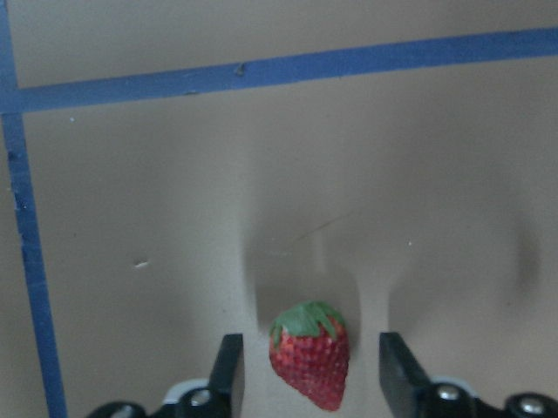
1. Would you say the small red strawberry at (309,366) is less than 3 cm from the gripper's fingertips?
yes
